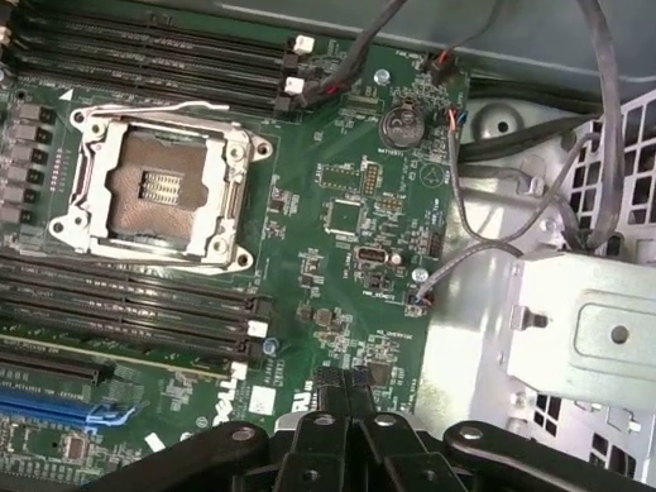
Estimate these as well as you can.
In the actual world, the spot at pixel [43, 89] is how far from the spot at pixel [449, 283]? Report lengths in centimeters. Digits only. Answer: 23.0
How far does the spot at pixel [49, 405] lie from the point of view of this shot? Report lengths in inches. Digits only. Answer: 9.3
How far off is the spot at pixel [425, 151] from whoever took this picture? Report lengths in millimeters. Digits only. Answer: 250
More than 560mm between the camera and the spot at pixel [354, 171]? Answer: No
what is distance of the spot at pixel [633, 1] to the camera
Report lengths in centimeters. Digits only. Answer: 18.0
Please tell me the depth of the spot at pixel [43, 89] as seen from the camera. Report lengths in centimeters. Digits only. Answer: 24.6
